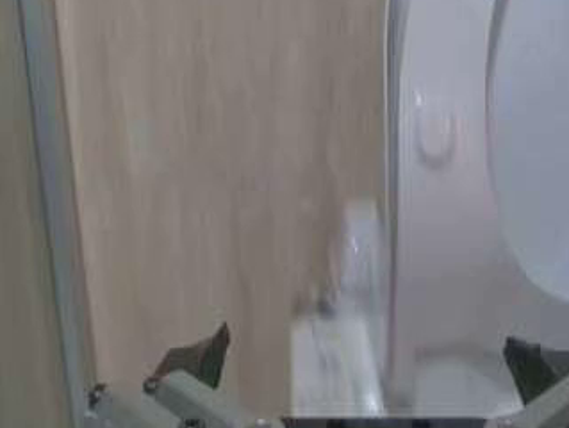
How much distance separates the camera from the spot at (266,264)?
Roughly 87.8 centimeters.
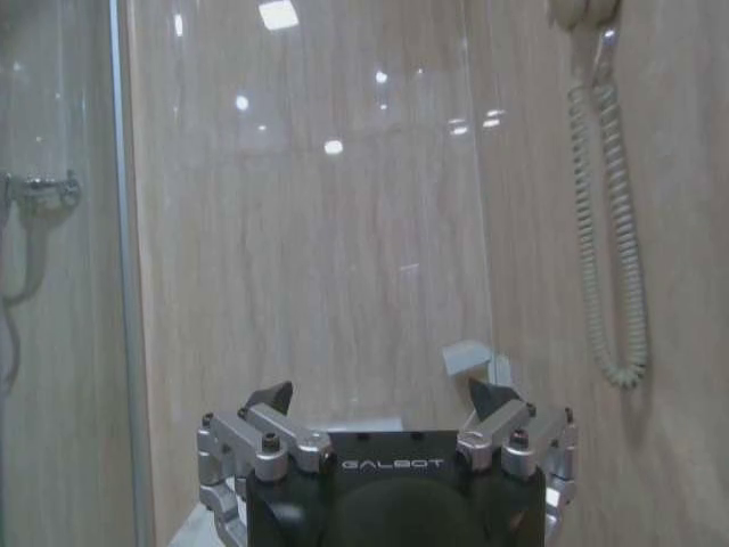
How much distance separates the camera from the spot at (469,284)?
Roughly 105.1 centimeters.
